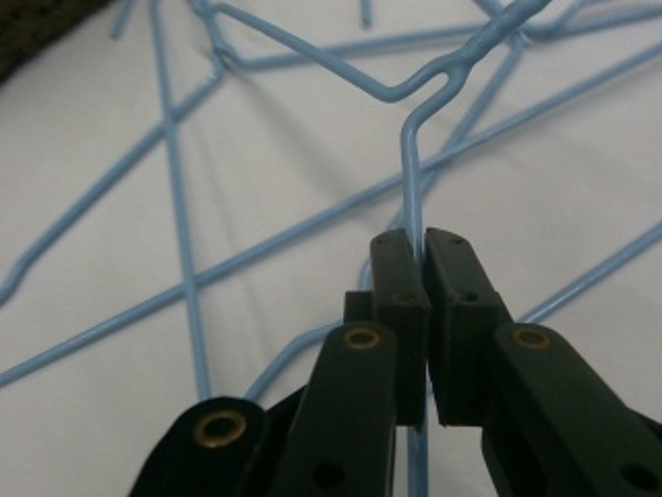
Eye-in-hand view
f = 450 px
[request] How far from the spot at (549, 65) is the spot at (460, 222)? Answer in cm. Digits only.
[reply] 8.7
[request] How far from the spot at (185, 166) is the spot at (594, 346)? Answer in cm. Digits only.
[reply] 18.8
[request] How far from the spot at (123, 421) is the spot at (499, 247)? Answer in cm. Digits only.
[reply] 15.9
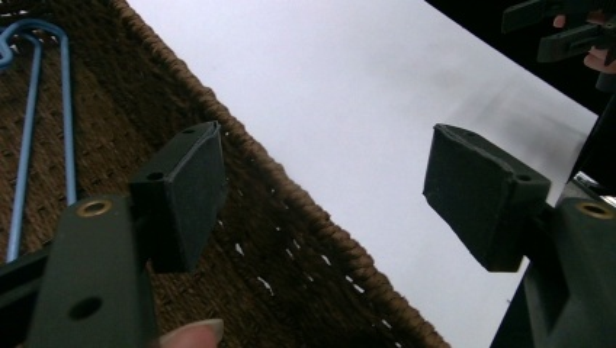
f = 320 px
[request] How far from the spot at (99, 193) is the spot at (468, 222)? Answer in cm. Digits only.
[reply] 23.2
[request] How far from the spot at (544, 113) is the spot at (273, 316)? Answer in cm. Digits only.
[reply] 47.1
[request] How far from the spot at (500, 79) is the spot at (512, 89)? Answer in cm. Digits only.
[reply] 2.3
